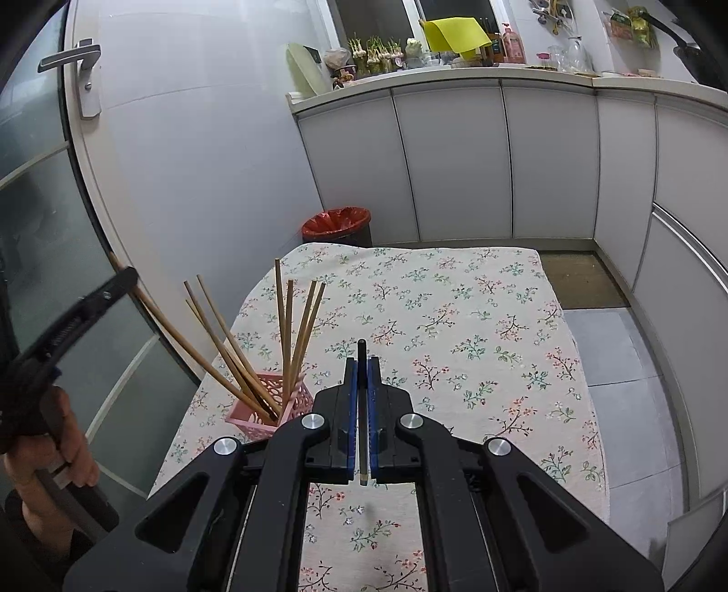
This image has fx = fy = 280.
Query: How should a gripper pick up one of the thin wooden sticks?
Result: Pinch it gently near its upper end
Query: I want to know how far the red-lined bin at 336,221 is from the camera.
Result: About 108.4 cm
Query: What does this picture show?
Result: A black gripper holds a thin stick upright over a floral-covered table with a pink basket of sticks, while a hand holds another dark device at the left and a kitchen counter stands behind.
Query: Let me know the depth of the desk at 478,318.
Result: About 42.5 cm
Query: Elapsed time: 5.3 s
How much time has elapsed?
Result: 5.3 seconds have elapsed.
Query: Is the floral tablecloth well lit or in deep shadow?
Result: Well lit
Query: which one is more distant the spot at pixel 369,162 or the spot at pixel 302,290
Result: The spot at pixel 369,162
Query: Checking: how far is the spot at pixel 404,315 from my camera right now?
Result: About 47.5 cm
